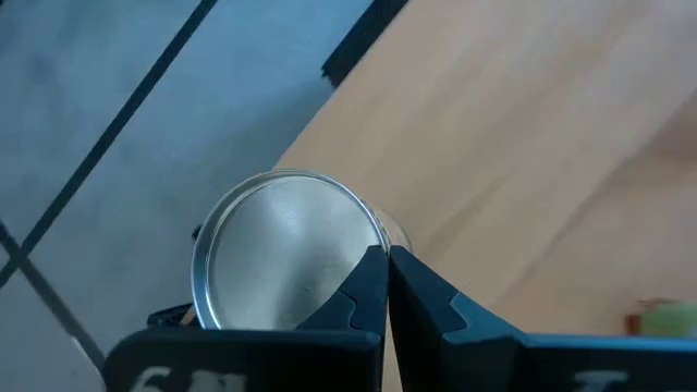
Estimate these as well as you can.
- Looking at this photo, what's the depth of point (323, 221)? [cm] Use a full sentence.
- The distance from the camera to point (323, 221) is 12.6 centimeters.
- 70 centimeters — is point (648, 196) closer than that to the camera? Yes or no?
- yes
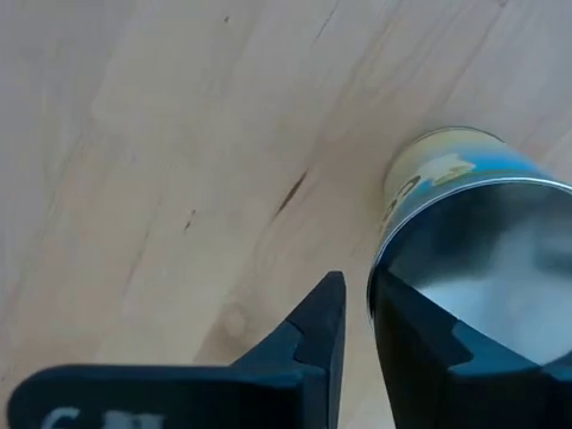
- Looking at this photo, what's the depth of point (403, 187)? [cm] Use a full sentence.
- The distance from the camera to point (403, 187) is 13.8 centimeters.
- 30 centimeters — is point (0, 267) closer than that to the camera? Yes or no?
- yes
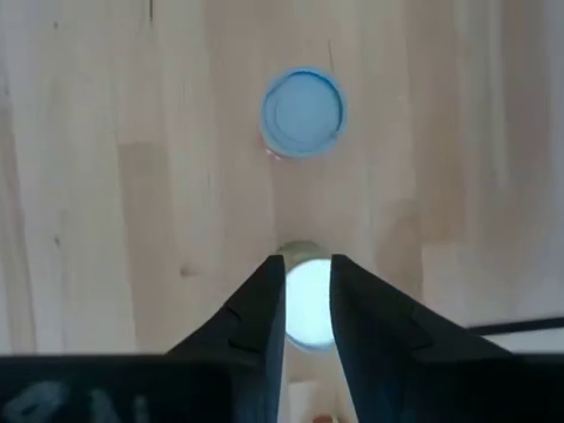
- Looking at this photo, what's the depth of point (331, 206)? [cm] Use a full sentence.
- The distance from the camera to point (331, 206) is 36.9 centimeters.
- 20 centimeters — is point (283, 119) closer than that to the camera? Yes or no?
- no
